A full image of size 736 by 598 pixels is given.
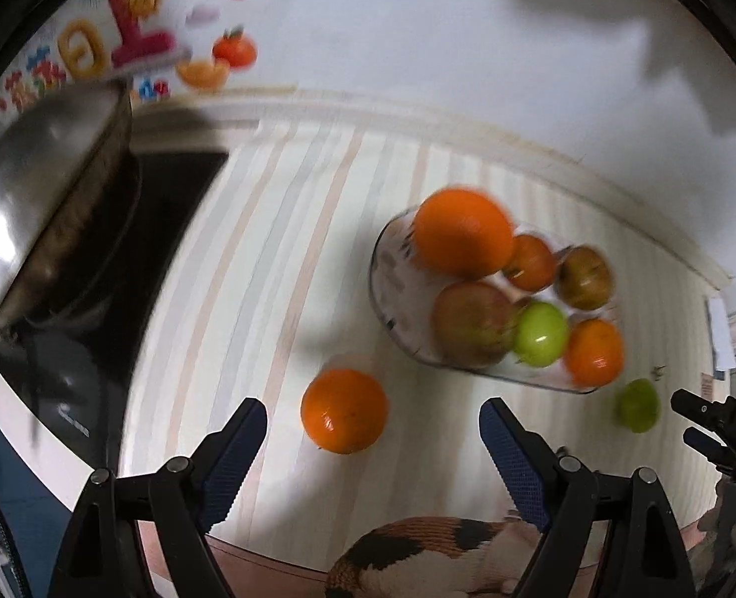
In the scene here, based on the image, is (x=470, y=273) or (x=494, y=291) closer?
(x=494, y=291)

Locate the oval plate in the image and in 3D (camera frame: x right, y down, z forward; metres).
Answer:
[383,287], at (0.013, -0.009, 0.251)

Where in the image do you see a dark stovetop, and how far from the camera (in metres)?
(169, 197), 0.296 metres

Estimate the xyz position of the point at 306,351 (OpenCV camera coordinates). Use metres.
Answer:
(-0.052, 0.044, 0.251)

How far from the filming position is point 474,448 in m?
0.230

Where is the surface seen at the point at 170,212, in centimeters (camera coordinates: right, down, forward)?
(-22.7, -10.3, 28.9)

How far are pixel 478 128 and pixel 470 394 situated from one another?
0.976 ft

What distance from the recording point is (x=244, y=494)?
0.204 m

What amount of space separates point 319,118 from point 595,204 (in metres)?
0.399

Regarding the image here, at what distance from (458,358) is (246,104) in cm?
38.8

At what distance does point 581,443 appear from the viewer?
231 mm

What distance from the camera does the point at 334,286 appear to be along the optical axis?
0.894 ft

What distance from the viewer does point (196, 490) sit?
59mm

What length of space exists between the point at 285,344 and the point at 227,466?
18.0 centimetres

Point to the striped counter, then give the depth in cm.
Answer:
(250,276), 27.2 cm

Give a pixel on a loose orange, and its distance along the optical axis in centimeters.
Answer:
(345,409), 19.1 centimeters

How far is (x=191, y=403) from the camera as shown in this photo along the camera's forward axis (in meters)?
0.228

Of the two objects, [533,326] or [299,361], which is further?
[299,361]

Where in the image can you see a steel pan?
(36, 177)

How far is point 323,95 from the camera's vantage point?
31.2 cm

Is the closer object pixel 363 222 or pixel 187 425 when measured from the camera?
pixel 187 425

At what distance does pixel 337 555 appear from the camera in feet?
0.624
